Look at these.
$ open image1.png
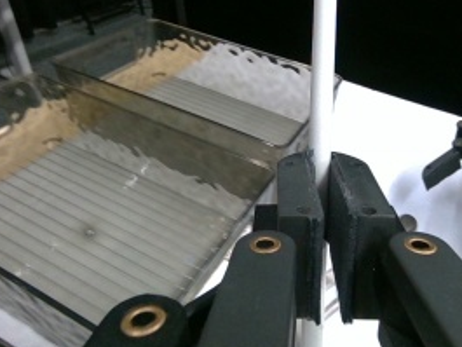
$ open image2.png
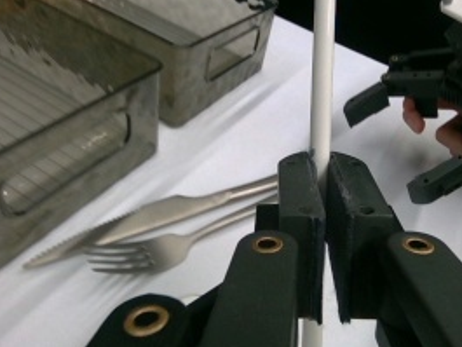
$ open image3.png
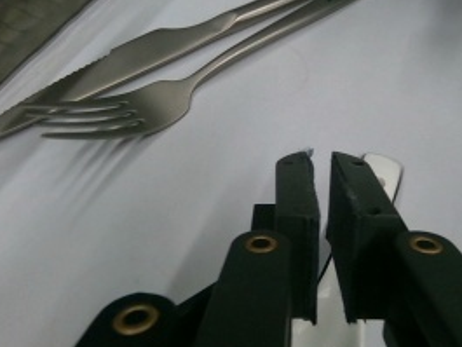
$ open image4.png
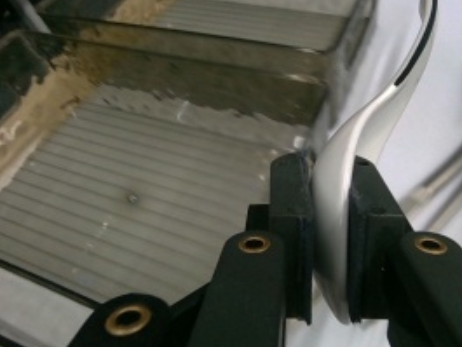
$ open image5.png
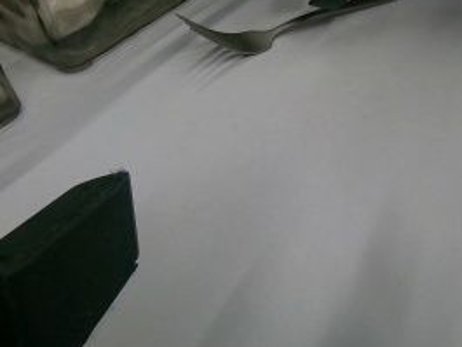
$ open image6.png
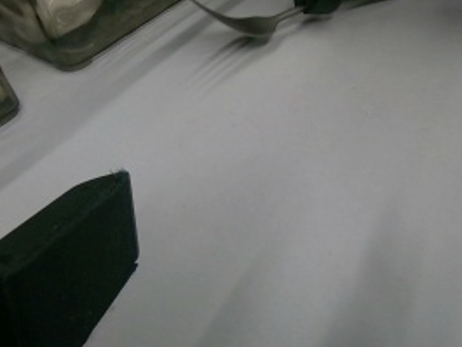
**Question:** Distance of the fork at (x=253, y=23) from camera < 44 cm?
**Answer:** Yep

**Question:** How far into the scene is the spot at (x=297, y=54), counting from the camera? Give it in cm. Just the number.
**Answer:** 22.5

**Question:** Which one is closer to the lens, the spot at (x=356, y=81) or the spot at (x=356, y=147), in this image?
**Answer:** spot at (x=356, y=147)

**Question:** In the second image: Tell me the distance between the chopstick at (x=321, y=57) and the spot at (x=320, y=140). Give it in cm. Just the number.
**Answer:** 2.6

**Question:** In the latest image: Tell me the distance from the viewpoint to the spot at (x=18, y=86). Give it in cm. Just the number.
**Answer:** 20.8

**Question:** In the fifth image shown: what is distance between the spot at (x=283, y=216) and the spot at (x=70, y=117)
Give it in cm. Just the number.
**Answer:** 11.5

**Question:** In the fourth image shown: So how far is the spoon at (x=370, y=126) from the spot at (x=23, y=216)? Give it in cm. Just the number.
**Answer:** 28.1

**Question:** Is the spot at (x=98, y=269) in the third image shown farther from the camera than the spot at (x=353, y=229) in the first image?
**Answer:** Yep

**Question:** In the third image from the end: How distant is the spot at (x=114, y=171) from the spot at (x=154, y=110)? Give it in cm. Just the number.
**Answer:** 6.0

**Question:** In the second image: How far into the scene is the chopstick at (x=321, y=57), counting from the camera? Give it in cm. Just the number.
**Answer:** 11.3

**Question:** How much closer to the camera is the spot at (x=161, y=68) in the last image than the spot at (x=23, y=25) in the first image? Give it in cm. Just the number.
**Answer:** 181.8

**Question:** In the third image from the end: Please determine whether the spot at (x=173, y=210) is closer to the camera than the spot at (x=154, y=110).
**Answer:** Yep

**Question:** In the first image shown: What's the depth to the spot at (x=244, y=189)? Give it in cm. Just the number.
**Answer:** 32.2

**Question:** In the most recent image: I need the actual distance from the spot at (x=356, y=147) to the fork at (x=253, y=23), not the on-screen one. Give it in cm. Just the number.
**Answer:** 10.8

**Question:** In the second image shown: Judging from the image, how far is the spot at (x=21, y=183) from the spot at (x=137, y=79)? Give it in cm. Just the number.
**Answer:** 8.5

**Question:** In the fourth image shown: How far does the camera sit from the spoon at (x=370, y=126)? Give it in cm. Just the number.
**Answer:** 11.3

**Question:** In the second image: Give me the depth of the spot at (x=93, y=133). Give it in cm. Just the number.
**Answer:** 22.9

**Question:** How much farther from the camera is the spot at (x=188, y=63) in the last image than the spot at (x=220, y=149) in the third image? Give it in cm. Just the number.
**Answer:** 6.2

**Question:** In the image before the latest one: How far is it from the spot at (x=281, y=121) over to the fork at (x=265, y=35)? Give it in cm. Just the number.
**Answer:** 7.6

